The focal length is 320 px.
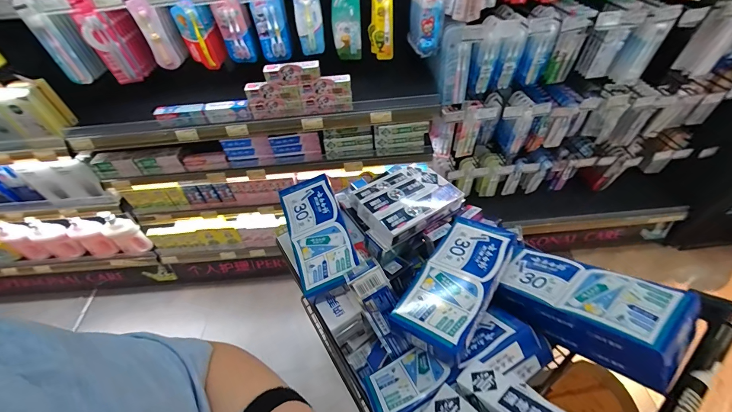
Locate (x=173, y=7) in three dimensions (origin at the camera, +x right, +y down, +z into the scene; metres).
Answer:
(-0.527, -0.543, 0.878)

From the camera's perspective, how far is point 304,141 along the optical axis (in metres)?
1.118

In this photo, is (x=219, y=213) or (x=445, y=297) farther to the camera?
(x=219, y=213)

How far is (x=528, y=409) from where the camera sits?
0.327 m

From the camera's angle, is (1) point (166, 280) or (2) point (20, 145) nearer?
(2) point (20, 145)

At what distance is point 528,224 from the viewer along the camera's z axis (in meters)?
1.589

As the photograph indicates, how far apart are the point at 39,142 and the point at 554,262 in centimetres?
153.4

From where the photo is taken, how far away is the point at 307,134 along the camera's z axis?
1096 mm

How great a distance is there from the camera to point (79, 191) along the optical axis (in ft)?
4.060

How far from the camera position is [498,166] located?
140.5cm

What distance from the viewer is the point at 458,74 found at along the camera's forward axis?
1062 millimetres

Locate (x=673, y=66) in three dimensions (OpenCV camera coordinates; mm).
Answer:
(1211, -548, 1259)

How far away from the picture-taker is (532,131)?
1.304m

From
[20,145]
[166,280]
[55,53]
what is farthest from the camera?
[166,280]

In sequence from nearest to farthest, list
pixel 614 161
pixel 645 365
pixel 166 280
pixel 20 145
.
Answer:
pixel 645 365
pixel 20 145
pixel 614 161
pixel 166 280

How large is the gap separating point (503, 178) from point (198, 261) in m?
1.552

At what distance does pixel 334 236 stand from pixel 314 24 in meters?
0.771

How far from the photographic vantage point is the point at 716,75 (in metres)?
1.289

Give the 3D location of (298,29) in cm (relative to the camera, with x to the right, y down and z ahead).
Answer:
(-21.3, -55.5, 100.8)

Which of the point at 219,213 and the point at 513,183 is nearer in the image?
the point at 219,213

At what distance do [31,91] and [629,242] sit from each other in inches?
101.90

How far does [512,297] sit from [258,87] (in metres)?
0.889

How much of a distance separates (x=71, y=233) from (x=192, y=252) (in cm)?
49.9
